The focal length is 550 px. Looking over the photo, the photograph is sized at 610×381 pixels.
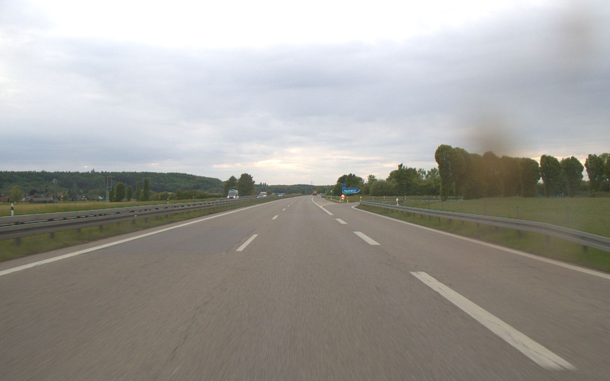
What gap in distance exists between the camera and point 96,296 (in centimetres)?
812

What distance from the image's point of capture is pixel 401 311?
719cm

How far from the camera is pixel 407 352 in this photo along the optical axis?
17.8 ft

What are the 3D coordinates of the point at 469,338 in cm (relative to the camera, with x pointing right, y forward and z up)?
(179, 589, -153)

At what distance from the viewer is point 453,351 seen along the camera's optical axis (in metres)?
5.36

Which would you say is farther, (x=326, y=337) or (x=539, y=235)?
(x=539, y=235)

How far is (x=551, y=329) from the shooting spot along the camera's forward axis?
6250 millimetres

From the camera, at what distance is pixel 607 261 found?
1156cm

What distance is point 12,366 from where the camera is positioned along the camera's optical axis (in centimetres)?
490

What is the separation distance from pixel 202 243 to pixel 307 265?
603cm

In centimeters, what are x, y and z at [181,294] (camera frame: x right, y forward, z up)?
(-189, 836, -151)

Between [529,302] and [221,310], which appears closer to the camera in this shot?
[221,310]

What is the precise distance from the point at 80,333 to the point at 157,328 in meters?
0.82

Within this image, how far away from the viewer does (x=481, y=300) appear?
790cm

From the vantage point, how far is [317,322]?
6578mm

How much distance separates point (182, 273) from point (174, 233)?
1096 centimetres

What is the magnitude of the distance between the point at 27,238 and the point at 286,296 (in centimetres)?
1064

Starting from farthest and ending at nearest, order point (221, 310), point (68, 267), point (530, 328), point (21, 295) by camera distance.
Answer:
point (68, 267) > point (21, 295) > point (221, 310) > point (530, 328)

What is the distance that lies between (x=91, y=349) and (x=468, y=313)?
4.51 meters

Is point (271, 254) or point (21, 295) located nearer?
point (21, 295)

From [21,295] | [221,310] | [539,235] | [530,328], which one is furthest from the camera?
[539,235]

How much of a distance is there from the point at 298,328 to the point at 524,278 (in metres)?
5.68

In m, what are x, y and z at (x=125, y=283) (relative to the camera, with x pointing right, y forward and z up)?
(-3.07, 9.42, -1.51)
